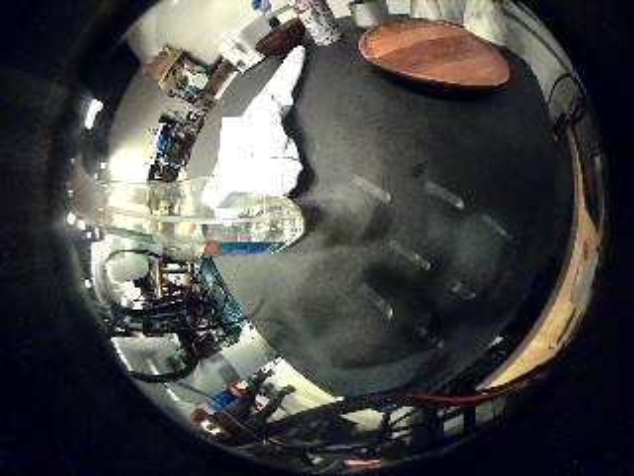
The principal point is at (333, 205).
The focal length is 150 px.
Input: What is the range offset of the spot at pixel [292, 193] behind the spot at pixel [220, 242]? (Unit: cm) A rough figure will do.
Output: approximately 12 centimeters
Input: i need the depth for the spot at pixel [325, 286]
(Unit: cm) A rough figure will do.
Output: approximately 17 centimeters
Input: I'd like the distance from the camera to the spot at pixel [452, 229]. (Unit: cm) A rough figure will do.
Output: approximately 13 centimeters
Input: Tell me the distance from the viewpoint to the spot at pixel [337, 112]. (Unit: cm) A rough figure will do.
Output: approximately 21 centimeters
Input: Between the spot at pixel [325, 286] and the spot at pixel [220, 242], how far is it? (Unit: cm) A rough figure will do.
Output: approximately 13 centimeters
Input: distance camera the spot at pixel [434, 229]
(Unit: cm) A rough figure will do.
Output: approximately 13 centimeters
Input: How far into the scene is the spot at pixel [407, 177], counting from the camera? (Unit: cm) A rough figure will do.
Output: approximately 15 centimeters
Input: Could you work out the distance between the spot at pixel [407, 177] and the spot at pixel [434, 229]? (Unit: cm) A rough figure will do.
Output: approximately 6 centimeters
